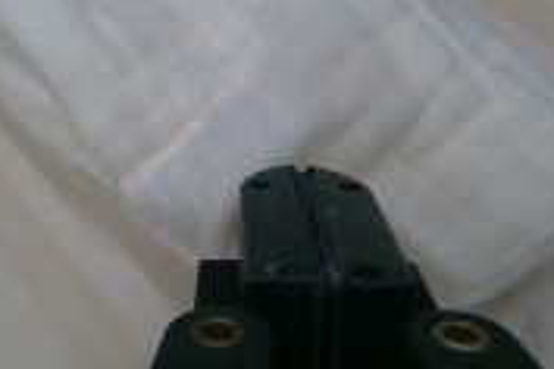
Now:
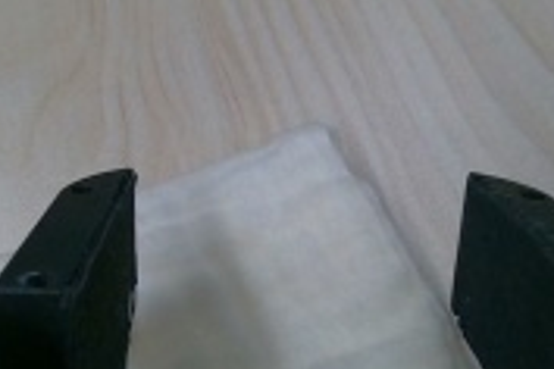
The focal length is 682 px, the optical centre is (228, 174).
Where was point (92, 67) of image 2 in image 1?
out of view
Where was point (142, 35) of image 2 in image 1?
out of view
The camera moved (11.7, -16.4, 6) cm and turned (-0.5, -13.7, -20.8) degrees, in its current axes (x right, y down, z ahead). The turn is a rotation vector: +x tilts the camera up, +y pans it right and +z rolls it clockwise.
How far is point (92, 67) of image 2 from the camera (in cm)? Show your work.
Same point in image 1: out of view, so can't triangulate
Depth by eye ~ 16.7 cm
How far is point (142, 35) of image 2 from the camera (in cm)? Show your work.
Same point in image 1: out of view, so can't triangulate
Depth by eye ~ 16.9 cm
